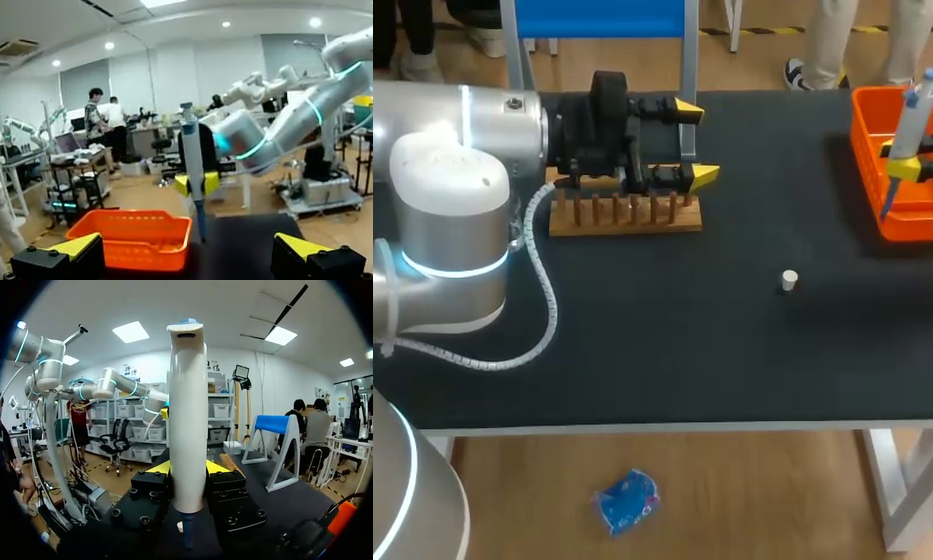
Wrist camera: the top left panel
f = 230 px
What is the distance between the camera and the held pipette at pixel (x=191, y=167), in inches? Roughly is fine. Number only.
13
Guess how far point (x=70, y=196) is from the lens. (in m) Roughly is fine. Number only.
2.42
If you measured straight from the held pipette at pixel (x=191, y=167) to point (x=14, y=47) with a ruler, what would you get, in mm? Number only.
4317
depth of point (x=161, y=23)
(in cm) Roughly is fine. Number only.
369
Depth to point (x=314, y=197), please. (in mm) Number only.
1855
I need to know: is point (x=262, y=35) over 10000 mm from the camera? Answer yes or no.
no
